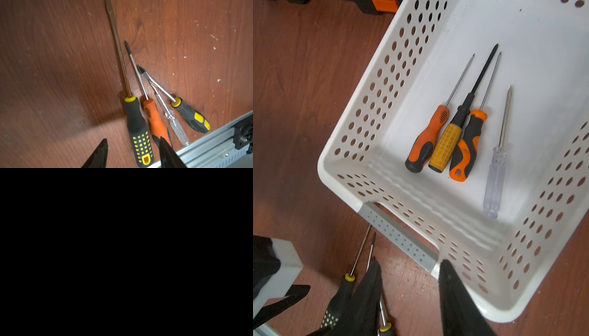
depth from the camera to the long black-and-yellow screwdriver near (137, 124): 12 cm
